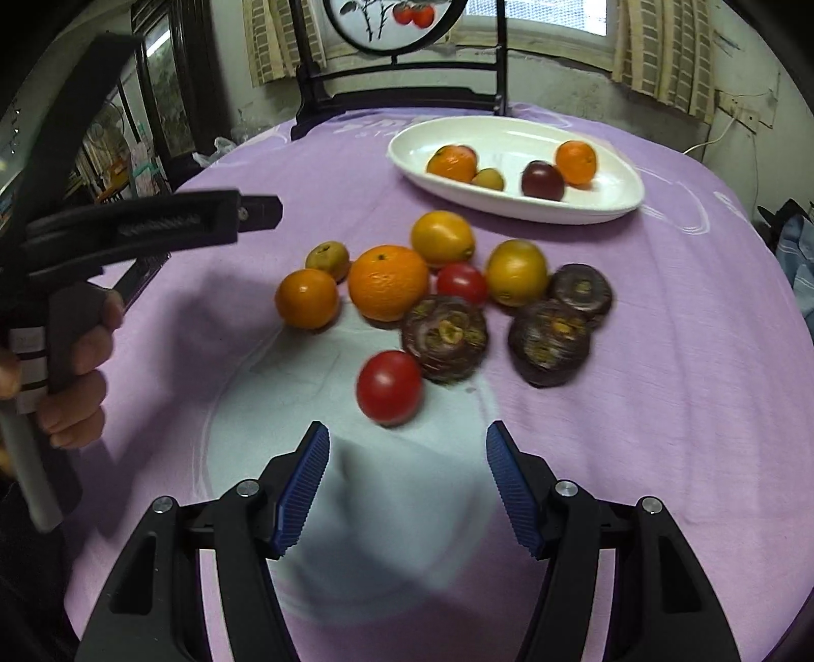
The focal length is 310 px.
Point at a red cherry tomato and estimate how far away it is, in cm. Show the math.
Position in the image: (388, 386)
Endpoints: (383, 350), (394, 426)
Size in the image = sqrt((394 - 383)**2 + (426 - 350)**2) = 77 px
True size ~ 3.3 cm
Depth = focal length * true size / size in the image = 310 * 3.3 / 77 = 13.3 cm
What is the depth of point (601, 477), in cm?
11.3
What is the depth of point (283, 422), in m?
0.145
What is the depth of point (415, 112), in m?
0.422
